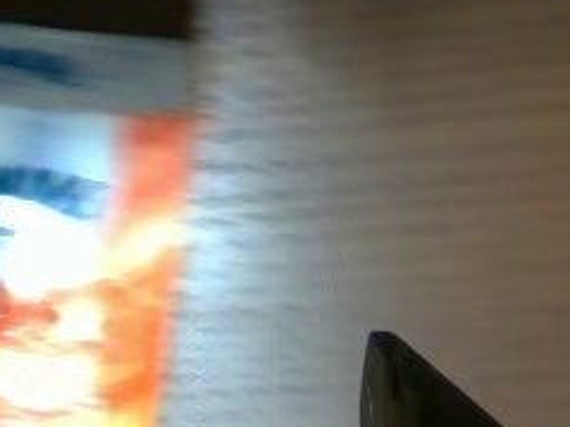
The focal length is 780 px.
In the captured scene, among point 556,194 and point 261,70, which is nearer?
point 261,70

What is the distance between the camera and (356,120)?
12.4 cm

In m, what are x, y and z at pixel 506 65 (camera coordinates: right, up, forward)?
(0.033, 0.023, 0.123)

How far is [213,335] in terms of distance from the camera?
0.478 feet

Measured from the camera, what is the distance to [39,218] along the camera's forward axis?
0.334 ft

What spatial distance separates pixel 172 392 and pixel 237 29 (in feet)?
0.248

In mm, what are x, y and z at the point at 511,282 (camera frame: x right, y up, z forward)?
(40, -12, 149)

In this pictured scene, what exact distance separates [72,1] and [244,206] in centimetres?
4.5

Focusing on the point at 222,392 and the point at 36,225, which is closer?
the point at 36,225

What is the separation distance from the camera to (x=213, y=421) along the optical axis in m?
0.159

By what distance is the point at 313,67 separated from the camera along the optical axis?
11.7cm

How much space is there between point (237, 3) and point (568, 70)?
0.173 feet

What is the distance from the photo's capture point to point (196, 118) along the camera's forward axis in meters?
0.119

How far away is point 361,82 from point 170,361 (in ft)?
0.212

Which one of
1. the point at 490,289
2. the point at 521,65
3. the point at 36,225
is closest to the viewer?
the point at 36,225

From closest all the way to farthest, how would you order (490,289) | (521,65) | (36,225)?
(36,225) < (521,65) < (490,289)

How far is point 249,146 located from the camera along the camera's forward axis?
4.85 inches

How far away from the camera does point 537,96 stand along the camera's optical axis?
127mm

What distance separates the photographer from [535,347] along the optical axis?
0.160 m

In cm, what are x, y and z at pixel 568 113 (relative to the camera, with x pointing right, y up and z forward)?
(4.4, 1.6, 12.9)

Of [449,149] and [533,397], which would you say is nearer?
[449,149]

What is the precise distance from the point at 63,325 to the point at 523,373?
95 mm

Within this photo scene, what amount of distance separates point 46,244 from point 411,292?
7.0 cm
